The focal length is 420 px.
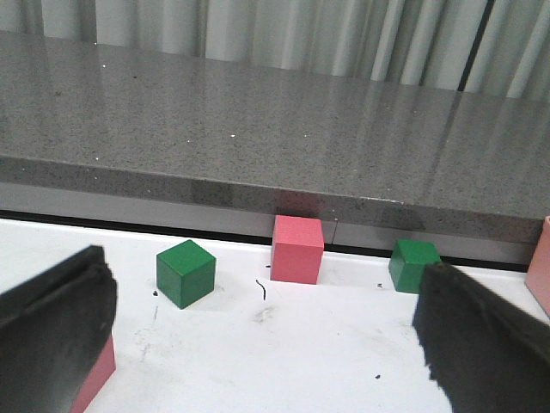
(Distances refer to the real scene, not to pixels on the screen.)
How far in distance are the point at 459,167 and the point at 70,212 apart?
584mm

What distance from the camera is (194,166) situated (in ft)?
1.859

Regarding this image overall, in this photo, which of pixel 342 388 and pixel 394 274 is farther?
pixel 394 274

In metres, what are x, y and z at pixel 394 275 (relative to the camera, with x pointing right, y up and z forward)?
(0.154, -0.114, 0.547)

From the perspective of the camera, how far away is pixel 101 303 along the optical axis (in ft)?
0.299

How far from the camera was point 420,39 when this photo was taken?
3.563 ft

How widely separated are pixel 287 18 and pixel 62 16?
0.556 m

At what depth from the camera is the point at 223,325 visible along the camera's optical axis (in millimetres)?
457

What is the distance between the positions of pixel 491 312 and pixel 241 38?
43.30 inches

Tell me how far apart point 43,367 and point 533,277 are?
0.628 metres

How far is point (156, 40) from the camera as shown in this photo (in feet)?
3.593

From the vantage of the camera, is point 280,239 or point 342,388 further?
point 280,239

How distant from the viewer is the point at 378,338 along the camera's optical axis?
0.469 meters

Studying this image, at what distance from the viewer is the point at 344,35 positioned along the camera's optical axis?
106.8 cm

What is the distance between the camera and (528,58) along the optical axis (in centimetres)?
109.5

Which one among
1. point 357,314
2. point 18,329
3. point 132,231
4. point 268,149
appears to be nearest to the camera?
point 18,329

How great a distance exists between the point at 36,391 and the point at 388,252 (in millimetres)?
560

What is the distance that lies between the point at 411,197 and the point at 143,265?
35.8 cm

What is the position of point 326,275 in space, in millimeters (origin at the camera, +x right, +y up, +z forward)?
(67, -115, 549)

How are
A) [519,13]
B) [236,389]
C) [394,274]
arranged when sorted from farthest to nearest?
[519,13] > [394,274] > [236,389]

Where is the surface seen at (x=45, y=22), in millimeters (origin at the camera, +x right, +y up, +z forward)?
(-569, 405, 1048)

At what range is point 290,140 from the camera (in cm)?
68.4

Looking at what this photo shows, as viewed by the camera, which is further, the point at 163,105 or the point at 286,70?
the point at 286,70
